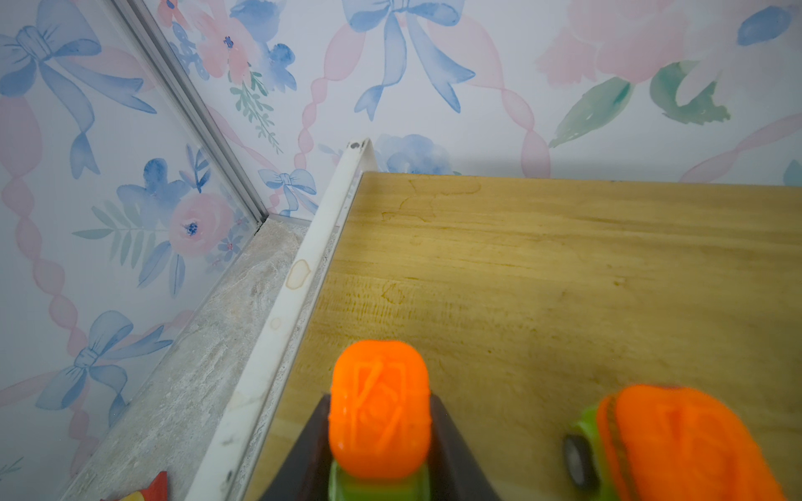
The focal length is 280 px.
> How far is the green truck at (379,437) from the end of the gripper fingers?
Approximately 3.1 cm.
